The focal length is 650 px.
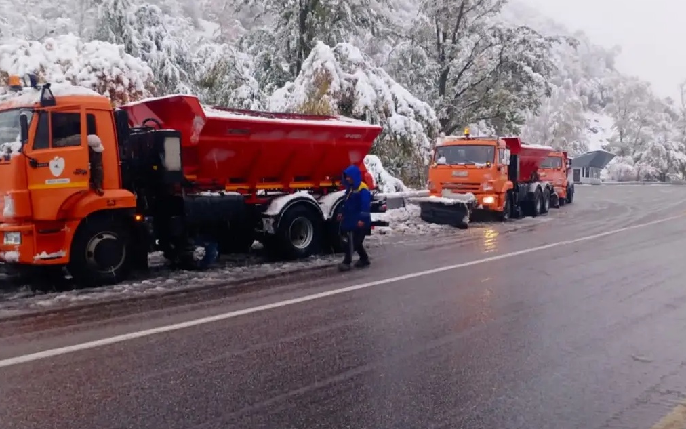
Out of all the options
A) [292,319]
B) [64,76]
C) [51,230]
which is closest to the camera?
[292,319]

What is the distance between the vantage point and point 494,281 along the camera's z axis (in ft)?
29.5

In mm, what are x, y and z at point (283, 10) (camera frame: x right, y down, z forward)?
(-2337, -7962, 25449)

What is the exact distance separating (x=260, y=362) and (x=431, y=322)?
6.69ft

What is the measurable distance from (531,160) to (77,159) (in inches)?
706

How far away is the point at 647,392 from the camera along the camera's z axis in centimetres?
462

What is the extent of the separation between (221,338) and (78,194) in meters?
3.90

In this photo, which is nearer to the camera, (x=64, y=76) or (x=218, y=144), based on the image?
(x=218, y=144)

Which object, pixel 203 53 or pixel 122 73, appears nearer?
pixel 122 73

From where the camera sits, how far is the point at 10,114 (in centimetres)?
876

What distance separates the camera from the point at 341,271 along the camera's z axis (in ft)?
33.0

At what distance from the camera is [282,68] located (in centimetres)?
2518

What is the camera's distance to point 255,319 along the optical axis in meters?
6.82

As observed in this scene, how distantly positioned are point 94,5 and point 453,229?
45.3 feet

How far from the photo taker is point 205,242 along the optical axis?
35.3 ft

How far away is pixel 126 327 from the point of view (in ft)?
21.4

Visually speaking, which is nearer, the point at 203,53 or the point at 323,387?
the point at 323,387

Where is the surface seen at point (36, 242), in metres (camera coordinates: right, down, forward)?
(-3.93, 0.36, 8.44)

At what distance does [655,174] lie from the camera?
7227 cm

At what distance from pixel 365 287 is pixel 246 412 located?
447cm

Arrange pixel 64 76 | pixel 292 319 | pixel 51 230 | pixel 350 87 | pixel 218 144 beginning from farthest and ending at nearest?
pixel 350 87 > pixel 64 76 > pixel 218 144 > pixel 51 230 > pixel 292 319

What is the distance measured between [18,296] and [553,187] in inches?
902

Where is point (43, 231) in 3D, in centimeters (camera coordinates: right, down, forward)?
(-388, 22, 852)
